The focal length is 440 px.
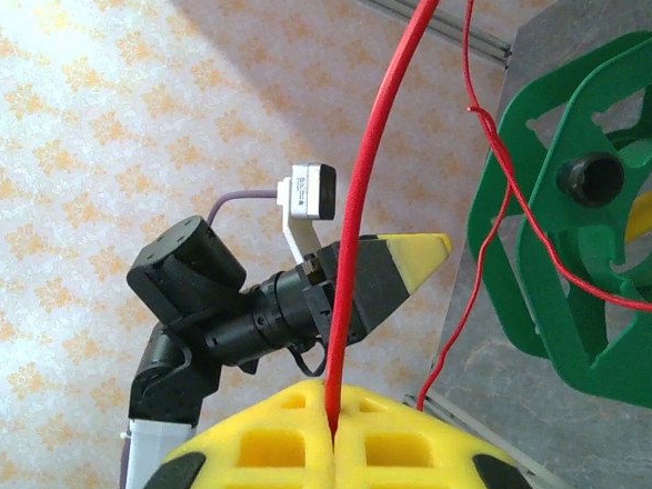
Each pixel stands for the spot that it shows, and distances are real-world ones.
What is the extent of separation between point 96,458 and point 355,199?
2.710ft

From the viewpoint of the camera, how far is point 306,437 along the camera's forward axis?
0.230 feet

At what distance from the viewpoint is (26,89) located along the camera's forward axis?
2.277 feet

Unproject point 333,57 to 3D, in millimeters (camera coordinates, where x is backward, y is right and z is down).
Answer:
(-814, 15, -353)

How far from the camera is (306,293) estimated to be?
11.63 inches

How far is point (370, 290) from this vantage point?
0.856 ft

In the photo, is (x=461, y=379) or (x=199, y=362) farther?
(x=461, y=379)

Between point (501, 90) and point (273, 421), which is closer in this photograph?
point (273, 421)

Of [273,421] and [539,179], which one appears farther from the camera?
[539,179]

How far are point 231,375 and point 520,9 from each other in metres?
0.835

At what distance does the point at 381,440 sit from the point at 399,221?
79.2cm

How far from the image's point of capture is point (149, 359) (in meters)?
0.352

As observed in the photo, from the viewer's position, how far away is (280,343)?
1.104ft

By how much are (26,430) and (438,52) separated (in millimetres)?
990

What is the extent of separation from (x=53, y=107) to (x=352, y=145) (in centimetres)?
50.4

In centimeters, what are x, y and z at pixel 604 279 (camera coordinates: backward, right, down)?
(-30.1, 19.8, 2.5)

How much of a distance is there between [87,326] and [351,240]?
75.7 cm

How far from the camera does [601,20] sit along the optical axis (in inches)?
23.89

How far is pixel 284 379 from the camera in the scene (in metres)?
0.786

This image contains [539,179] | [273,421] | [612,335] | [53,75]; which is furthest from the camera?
[53,75]

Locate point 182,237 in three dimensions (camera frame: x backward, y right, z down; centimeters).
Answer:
(-32.0, -10.5, -0.5)

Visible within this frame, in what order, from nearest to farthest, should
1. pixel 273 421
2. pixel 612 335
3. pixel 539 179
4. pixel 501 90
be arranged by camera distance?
1. pixel 273 421
2. pixel 539 179
3. pixel 612 335
4. pixel 501 90

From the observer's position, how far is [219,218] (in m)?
0.764
